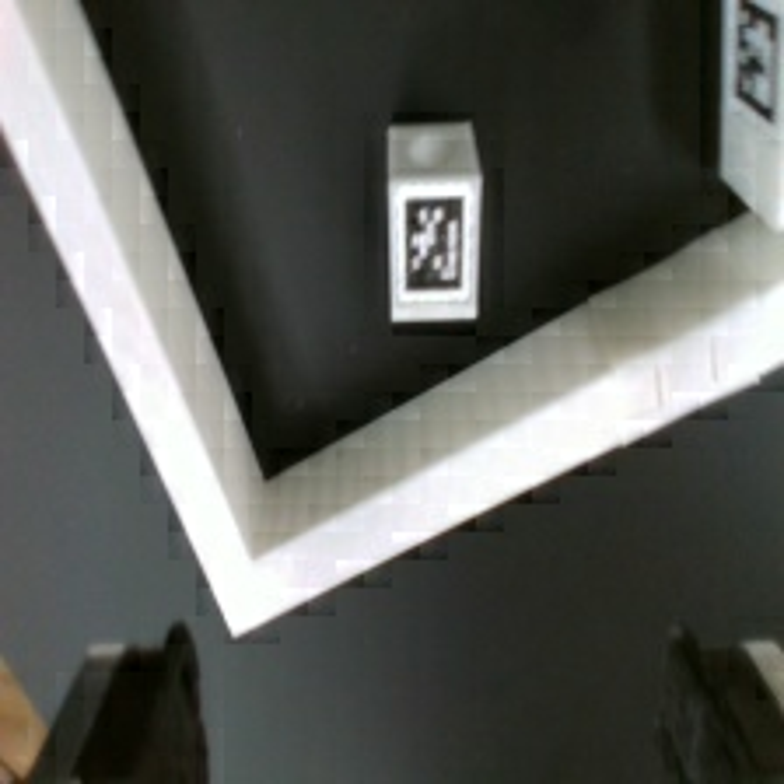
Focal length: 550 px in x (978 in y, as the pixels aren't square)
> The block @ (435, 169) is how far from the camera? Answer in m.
0.186
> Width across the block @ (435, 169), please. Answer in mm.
29
